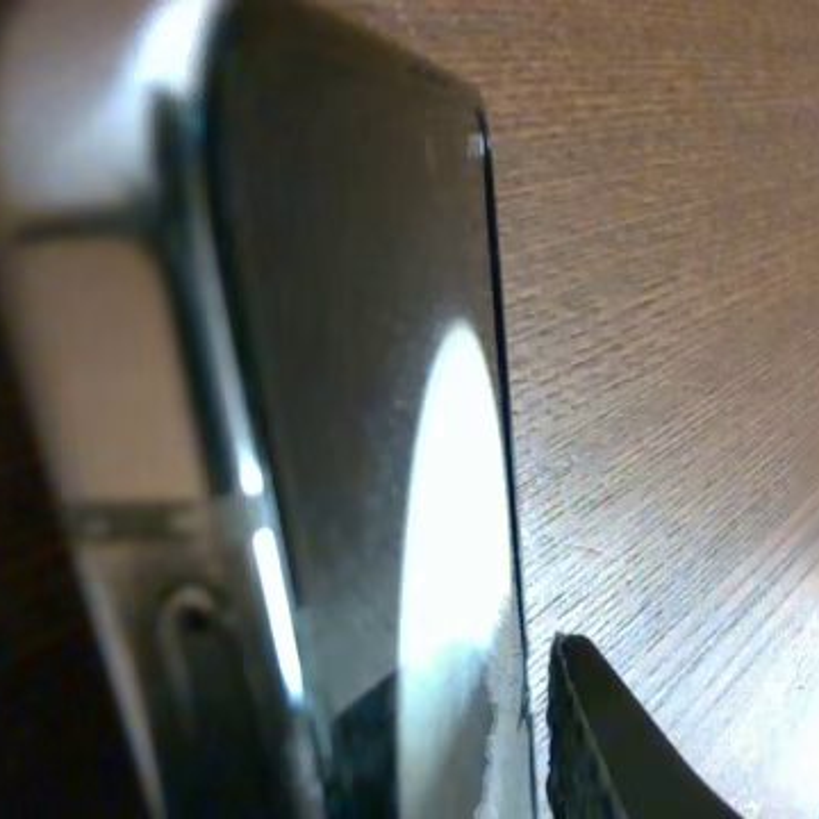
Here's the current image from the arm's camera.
Relative to the gripper, the phone near (242, 230) is on the left.
Relative to where the jaws point in the wrist view, the phone near (242, 230) is 58 mm up.
